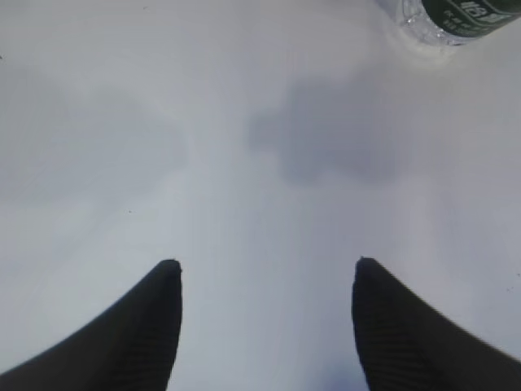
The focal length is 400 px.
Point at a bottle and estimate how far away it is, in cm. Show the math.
Position in the image: (438, 22)
Opposite edges: (400, 23), (507, 23)
Size in pixels = 507 − 400 = 107 px
Actual size ≈ 6.3 cm
Depth = focal length × actual size / size in pixels = 400 × 6.3 / 107 = 23.6 cm
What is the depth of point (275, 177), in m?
0.255
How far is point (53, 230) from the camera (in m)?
0.246
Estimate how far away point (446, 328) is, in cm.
8.1
